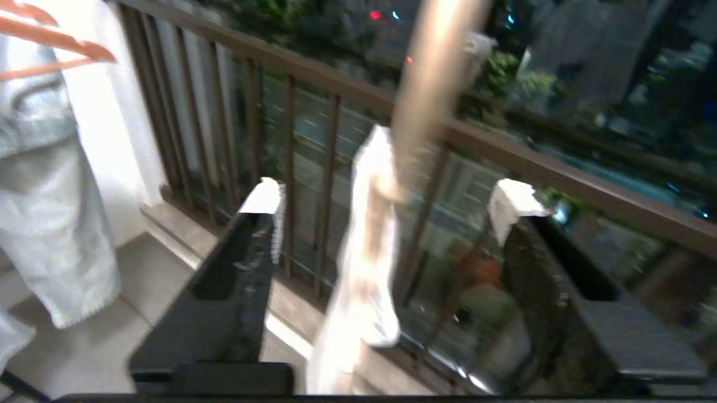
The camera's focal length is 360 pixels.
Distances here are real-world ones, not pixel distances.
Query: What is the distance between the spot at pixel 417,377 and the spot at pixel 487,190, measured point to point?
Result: 61.7 cm
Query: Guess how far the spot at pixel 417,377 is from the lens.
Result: 101.4 cm
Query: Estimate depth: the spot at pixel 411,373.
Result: 102.2 cm
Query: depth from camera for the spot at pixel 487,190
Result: 68.3 cm
